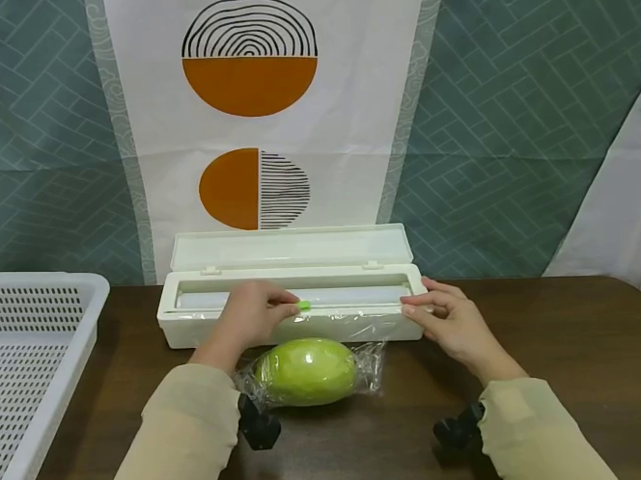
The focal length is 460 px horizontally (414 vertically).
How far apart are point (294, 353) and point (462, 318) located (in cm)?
19.0

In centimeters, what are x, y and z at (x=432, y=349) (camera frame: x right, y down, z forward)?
(14.3, 15.6, 61.5)

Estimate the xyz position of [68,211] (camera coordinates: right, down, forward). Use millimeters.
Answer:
(-342, -42, 586)

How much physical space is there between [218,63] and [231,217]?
0.805 ft

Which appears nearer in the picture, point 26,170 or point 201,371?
point 201,371

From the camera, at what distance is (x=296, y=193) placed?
0.630 metres

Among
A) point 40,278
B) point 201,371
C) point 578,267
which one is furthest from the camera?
point 578,267

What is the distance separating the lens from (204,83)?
51.2 centimetres

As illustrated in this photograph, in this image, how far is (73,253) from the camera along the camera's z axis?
2.151 ft

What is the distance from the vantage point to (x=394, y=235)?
65.8 centimetres

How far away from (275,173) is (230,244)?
13.1cm

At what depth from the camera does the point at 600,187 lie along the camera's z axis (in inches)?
25.52

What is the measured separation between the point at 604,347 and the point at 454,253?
0.726ft

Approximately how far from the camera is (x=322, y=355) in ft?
1.664

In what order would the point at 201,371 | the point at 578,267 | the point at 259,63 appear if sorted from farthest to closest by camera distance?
1. the point at 578,267
2. the point at 259,63
3. the point at 201,371

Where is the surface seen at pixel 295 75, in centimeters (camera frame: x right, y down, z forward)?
(-2.9, -21.0, 51.8)

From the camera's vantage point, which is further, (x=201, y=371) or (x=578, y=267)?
(x=578, y=267)

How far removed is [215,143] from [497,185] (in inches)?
15.07

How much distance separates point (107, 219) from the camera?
0.628m

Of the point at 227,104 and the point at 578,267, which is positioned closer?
the point at 227,104

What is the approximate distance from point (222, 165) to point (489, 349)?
1.318 ft

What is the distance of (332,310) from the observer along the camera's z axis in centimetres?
56.2

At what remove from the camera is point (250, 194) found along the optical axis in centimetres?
62.6
